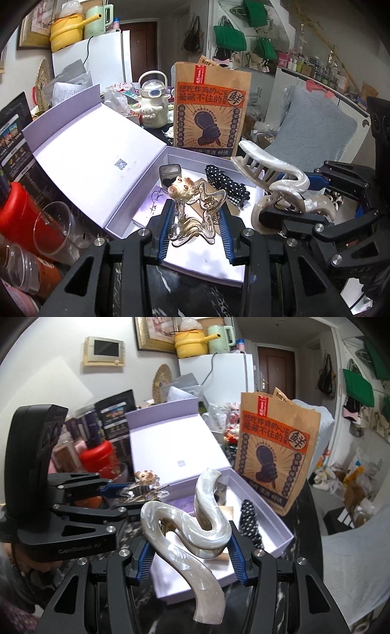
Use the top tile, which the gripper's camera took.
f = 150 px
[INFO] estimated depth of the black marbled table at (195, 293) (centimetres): 16.5
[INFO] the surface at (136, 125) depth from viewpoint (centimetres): 32.2
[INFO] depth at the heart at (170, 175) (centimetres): 28.8
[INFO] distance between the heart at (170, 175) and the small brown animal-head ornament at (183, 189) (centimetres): 18.8
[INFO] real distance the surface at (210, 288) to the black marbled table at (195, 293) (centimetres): 2.4
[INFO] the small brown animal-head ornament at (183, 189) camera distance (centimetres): 10.4
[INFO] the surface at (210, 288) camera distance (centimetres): 17.2
